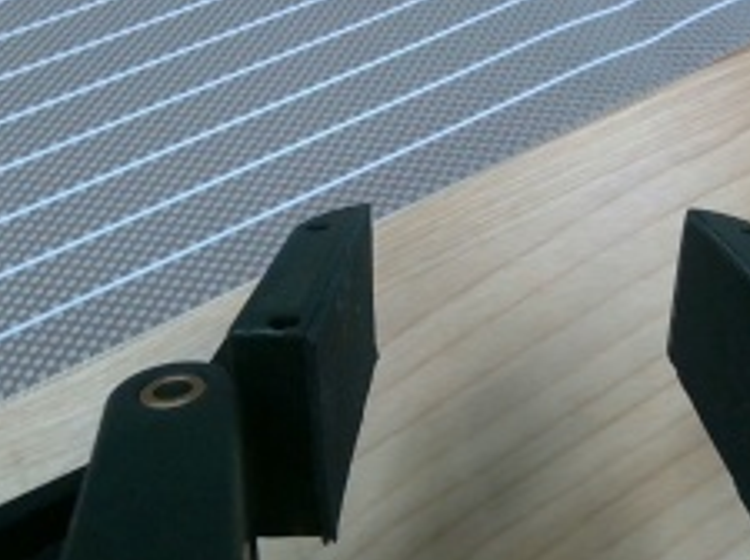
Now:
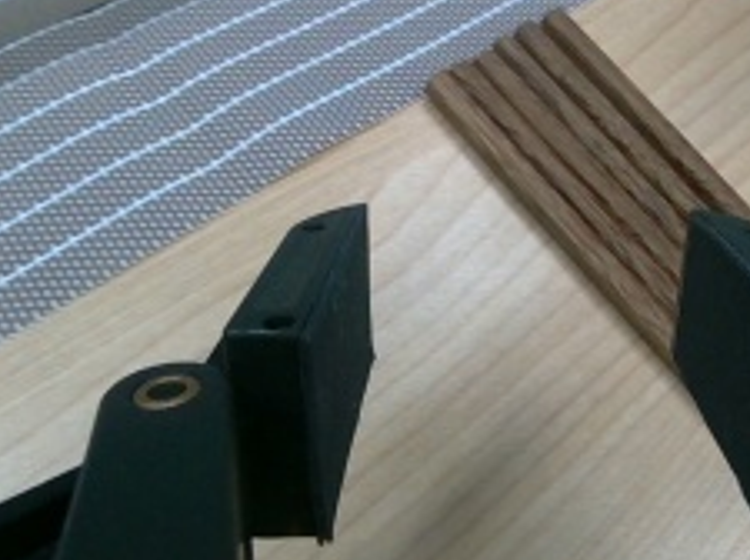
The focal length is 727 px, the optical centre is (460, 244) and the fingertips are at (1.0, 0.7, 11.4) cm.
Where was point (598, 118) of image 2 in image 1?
out of view
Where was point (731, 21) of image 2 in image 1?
out of view
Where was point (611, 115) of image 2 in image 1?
out of view
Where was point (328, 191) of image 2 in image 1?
out of view
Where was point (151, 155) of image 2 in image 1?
[577, 30]
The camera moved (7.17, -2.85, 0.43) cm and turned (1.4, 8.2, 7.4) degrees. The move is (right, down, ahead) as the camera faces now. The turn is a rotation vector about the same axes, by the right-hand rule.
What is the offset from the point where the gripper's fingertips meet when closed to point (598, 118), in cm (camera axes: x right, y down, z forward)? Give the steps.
In image 1: out of view, so can't triangulate
Depth by eye ≈ 18.2 cm
Right of the camera = (x - centre x) · depth / focal length = (598 - 460) · 18.2 / 727 = 3.5 cm
Down from the camera = (y - centre y) · depth / focal length = (118 - 244) · 18.2 / 727 = -3.2 cm
Offset = (right, down, depth) - fingertips = (3.5, -3.2, 18.2) - (1.0, 0.7, 11.4) = (2.5, -3.9, 6.8) cm
Would closing now pinch that exact spot? no
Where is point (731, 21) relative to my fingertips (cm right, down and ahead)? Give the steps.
In image 1: out of view, so can't triangulate
Depth by eye ≈ 21.2 cm
Right of the camera = (x - centre x) · depth / focal length = (731 - 460) · 21.2 / 727 = 7.9 cm
Down from the camera = (y - centre y) · depth / focal length = (21 - 244) · 21.2 / 727 = -6.5 cm
Offset = (right, down, depth) - fingertips = (7.9, -6.5, 21.2) - (1.0, 0.7, 11.4) = (6.9, -7.2, 9.8) cm
Would closing now pinch that exact spot? no
